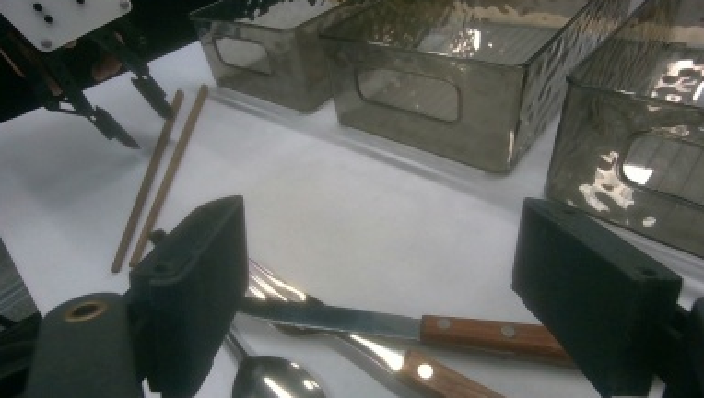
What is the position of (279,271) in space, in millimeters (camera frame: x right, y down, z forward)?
(-42, 42, 231)

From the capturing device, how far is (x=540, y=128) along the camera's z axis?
28.2 cm

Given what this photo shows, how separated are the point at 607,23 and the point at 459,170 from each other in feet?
0.602

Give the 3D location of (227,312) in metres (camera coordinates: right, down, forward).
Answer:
(-0.026, 0.024, 0.083)

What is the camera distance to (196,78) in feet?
1.505

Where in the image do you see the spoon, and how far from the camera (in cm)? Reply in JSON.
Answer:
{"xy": [281, 387], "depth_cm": 17.9}

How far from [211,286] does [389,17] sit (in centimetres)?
33.5

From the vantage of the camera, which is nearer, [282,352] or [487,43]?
[282,352]

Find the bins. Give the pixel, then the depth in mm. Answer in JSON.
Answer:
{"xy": [434, 56], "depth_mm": 237}

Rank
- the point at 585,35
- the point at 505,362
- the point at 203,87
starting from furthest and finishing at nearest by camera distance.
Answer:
the point at 203,87, the point at 585,35, the point at 505,362

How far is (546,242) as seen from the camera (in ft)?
0.287

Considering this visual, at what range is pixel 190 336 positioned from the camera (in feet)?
0.215

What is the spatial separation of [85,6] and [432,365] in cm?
28.8

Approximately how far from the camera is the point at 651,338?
0.221 ft

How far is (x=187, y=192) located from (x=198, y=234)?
24.3cm

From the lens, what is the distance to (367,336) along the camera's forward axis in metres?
0.186

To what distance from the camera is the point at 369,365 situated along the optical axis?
18.4 centimetres

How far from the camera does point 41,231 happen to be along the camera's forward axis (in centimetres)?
28.8

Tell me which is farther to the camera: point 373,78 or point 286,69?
point 286,69
